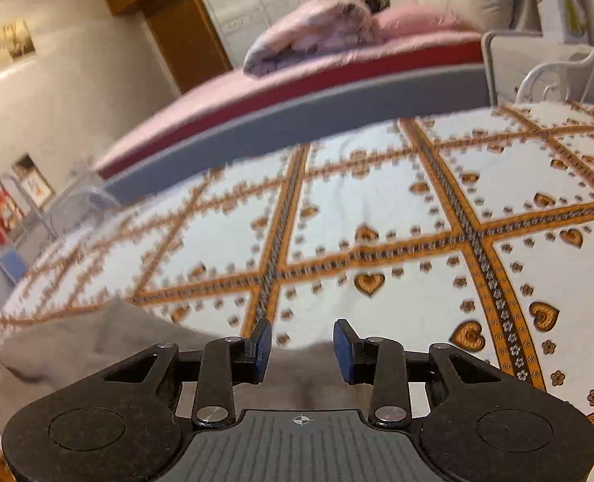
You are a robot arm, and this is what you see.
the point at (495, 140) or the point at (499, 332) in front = the point at (499, 332)
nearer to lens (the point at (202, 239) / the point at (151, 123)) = the point at (202, 239)
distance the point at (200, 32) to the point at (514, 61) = 153 in
